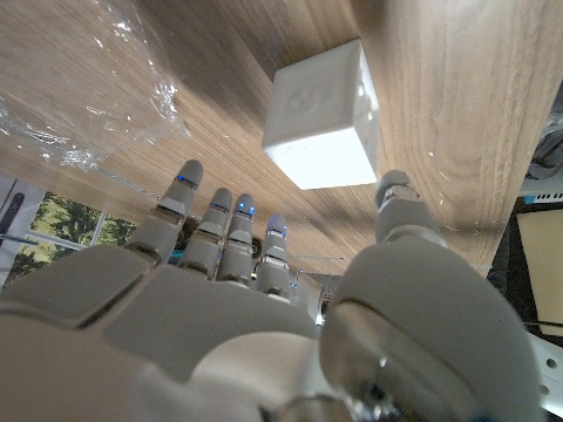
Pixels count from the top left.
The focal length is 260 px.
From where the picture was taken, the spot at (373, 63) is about 6.1 inches away.
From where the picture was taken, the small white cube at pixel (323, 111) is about 5.4 inches away.
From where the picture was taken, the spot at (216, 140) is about 9.9 inches away.
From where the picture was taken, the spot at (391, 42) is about 5.6 inches away.
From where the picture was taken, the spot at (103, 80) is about 8.0 inches away.
